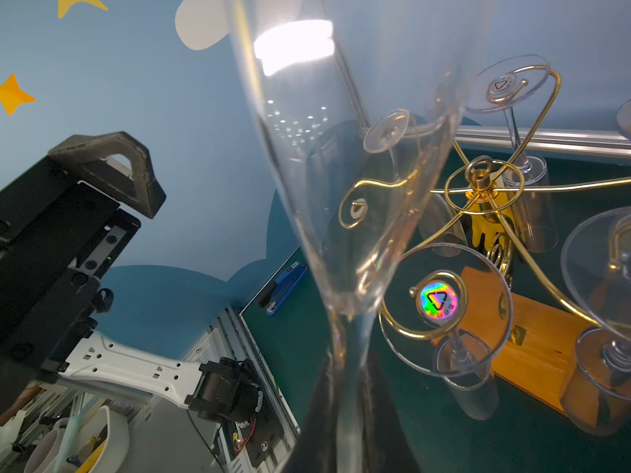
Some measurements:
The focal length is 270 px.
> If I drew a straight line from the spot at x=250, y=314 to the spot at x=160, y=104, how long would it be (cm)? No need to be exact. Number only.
53
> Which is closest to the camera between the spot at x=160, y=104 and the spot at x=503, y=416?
spot at x=503, y=416
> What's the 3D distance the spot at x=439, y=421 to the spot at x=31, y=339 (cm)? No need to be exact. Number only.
45
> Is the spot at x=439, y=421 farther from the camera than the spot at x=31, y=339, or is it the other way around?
spot at x=439, y=421
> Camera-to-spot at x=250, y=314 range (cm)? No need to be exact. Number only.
78
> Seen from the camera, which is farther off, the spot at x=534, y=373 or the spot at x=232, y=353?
spot at x=232, y=353
